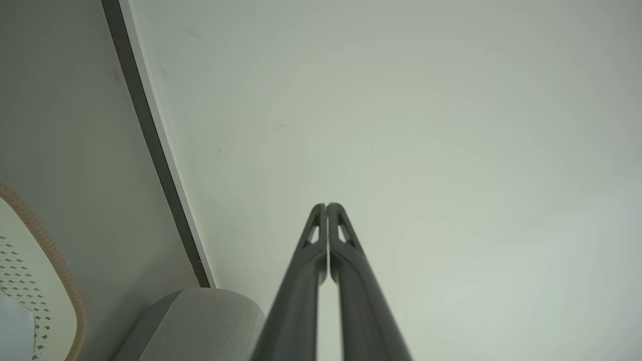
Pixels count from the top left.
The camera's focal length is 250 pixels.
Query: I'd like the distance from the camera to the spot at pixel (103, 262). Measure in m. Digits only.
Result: 0.506
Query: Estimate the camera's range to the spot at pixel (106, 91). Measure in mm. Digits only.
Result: 496
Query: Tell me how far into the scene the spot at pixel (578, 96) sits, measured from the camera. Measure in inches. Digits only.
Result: 19.1
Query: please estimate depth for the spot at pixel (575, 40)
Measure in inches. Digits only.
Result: 17.1
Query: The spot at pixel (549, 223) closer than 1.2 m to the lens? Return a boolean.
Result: true
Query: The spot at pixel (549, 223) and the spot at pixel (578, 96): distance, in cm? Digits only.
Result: 36.0
